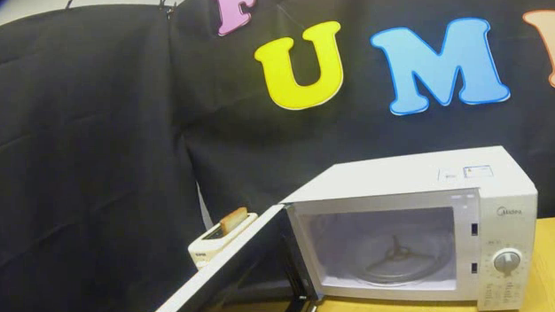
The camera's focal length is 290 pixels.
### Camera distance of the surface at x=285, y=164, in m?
It's roughly 0.986 meters from the lens.

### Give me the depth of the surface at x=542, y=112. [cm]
The depth is 52.3 centimeters.

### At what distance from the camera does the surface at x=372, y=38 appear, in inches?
Estimated at 30.2 inches.

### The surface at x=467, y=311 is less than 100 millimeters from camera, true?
no

